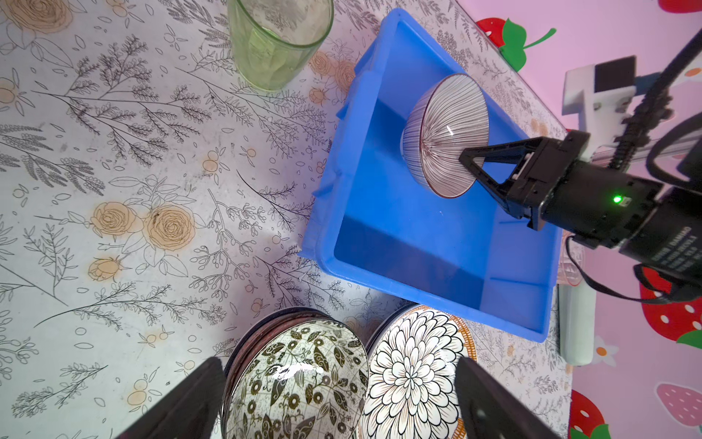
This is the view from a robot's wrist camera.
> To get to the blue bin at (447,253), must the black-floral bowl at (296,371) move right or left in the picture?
Right.
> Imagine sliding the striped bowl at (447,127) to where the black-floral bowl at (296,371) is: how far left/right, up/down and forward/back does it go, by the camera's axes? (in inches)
6.6 inches to the left, then 9.5 inches down, then 1.9 inches back.
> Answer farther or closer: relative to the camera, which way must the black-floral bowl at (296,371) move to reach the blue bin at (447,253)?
Farther.
